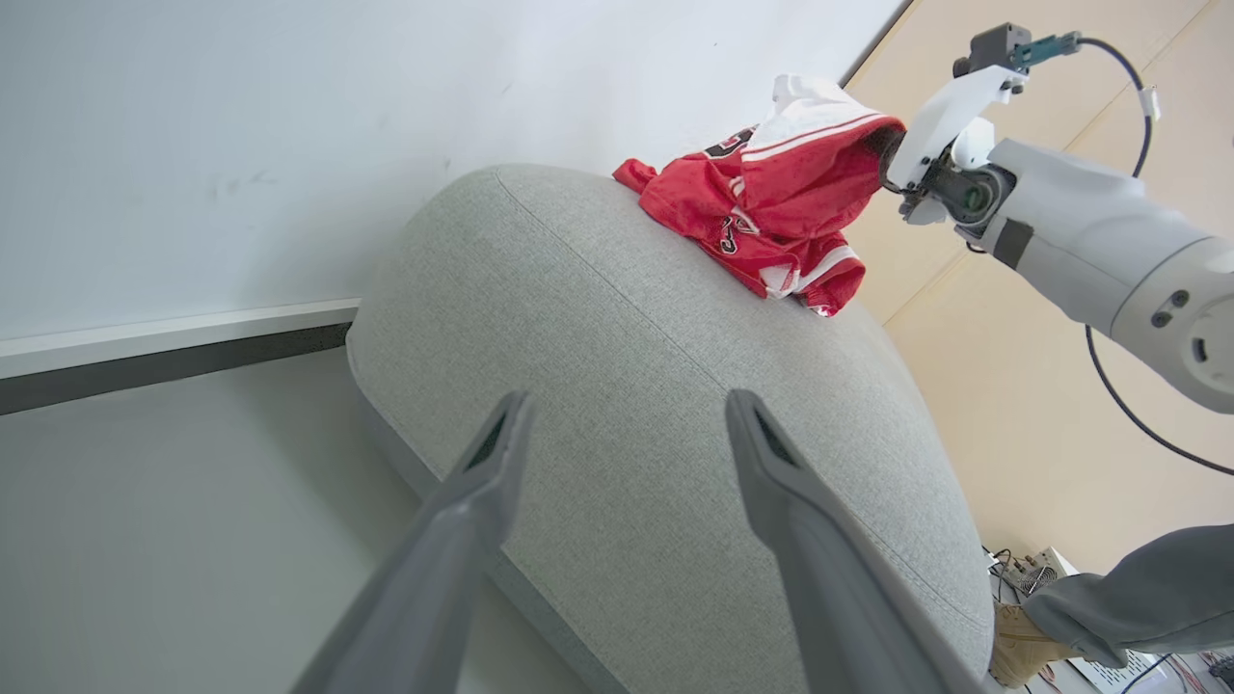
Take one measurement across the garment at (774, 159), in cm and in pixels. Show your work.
Physical span: about 16.9 cm
Edge pixels: (718, 261), (819, 80)
Span in the image = sqrt((819 - 718)^2 + (261 - 80)^2) = 207 px
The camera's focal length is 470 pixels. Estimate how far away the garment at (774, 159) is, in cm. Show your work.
Depth = focal length * physical span / span in the image = 470 * 16.9 / 207 = 38.4 cm
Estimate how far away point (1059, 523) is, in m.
1.253
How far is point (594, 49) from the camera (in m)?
0.551
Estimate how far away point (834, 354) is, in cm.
42.1
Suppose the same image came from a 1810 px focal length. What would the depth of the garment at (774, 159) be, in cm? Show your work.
Depth = focal length * physical span / span in the image = 1810 * 16.9 / 207 = 147.8 cm
